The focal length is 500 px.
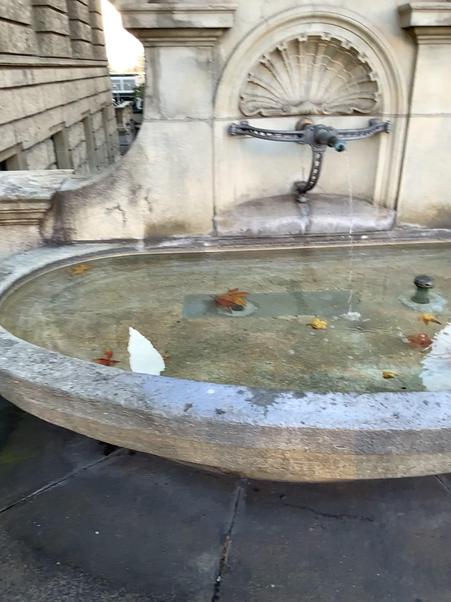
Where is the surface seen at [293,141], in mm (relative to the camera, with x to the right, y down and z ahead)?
(324, -718, 2330)

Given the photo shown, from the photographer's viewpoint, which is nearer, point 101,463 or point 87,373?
point 87,373

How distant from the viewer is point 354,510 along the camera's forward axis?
1921mm

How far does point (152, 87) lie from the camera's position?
2.20 metres

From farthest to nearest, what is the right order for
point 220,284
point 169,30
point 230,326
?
point 230,326
point 220,284
point 169,30

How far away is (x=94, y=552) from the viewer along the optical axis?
5.83 ft

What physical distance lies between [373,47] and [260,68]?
51cm

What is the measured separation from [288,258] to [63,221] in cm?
114

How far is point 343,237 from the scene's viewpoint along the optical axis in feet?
8.37

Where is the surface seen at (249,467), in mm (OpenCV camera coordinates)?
(70, 496, 1424)

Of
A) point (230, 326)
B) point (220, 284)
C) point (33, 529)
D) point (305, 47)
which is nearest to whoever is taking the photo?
point (33, 529)

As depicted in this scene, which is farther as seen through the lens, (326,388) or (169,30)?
(326,388)

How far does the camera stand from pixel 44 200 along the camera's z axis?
232 cm

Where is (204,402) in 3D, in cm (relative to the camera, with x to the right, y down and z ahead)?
(-5, 28, 130)

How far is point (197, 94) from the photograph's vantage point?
2225mm

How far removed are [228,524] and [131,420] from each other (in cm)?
79

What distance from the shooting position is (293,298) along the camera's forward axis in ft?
8.87

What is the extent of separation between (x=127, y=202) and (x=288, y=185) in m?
0.82

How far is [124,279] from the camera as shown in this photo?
97.6 inches

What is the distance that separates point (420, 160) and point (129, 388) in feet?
6.03

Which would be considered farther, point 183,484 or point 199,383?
point 183,484

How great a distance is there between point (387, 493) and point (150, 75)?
2.02 metres

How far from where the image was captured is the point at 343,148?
246 centimetres
